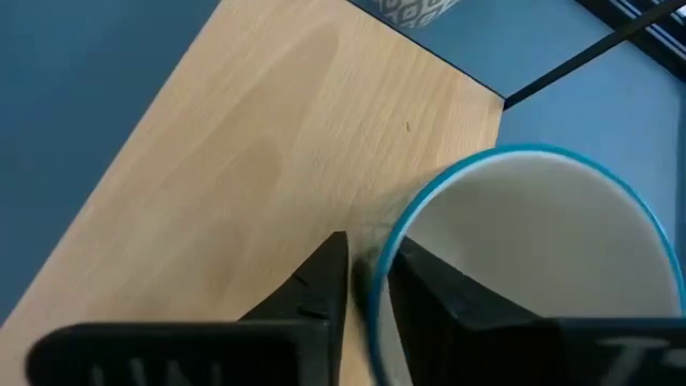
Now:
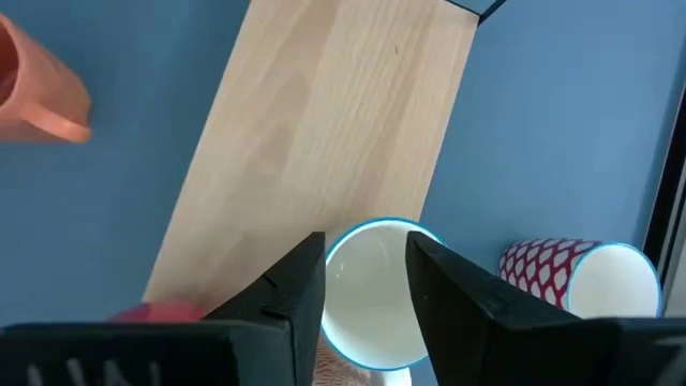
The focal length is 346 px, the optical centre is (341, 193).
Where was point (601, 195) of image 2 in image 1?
hidden
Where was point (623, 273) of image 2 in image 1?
out of view
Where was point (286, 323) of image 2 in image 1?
on the gripper
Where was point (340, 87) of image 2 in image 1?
[327, 164]
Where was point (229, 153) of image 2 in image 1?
[121, 258]
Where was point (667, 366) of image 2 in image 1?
on the gripper
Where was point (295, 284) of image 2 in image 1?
on the gripper
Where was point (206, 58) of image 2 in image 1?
[118, 96]
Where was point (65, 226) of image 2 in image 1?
out of view
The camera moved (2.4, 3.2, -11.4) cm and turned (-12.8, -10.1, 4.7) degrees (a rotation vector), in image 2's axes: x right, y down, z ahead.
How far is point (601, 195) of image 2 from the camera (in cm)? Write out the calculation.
In image 1: hidden, so can't triangulate
Depth by eye ≈ 38.2 cm
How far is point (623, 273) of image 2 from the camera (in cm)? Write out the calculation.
In image 1: out of view, so can't triangulate
Depth by eye ≈ 27.5 cm
